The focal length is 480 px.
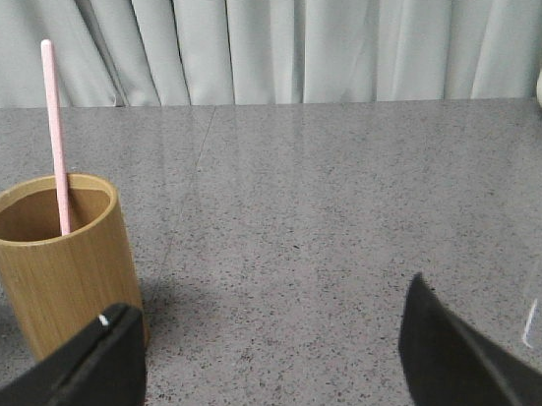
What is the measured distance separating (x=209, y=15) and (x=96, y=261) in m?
0.50

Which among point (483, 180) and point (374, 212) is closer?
point (374, 212)

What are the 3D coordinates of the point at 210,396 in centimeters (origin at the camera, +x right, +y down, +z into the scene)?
(-4.1, 13.2, 33.1)

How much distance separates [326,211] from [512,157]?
25.8cm

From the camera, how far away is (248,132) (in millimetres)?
683

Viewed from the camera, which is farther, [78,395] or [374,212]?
[374,212]

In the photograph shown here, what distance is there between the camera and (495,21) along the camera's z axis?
68.7 centimetres

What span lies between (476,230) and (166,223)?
0.31m

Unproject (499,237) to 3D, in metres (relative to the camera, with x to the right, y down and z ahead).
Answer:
(0.216, 0.033, 0.468)

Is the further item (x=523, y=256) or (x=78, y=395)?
(x=523, y=256)

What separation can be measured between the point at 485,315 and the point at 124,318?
35.3 centimetres

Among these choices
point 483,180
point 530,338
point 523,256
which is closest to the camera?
point 530,338

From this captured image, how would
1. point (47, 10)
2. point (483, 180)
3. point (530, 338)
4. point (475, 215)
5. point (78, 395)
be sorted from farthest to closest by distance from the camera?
point (47, 10), point (483, 180), point (475, 215), point (530, 338), point (78, 395)

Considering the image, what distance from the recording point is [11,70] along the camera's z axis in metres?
0.75

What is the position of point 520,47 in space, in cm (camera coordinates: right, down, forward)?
(35.7, -22.2, 70.8)

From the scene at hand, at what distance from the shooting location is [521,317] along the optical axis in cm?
38.5

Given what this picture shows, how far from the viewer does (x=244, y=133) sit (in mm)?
681

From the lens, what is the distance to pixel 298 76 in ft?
2.48

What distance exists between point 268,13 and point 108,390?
689 millimetres

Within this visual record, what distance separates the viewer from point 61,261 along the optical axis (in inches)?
10.86

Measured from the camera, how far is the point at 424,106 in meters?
0.74

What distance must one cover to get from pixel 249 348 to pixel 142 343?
0.857ft

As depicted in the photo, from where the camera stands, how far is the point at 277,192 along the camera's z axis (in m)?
0.55
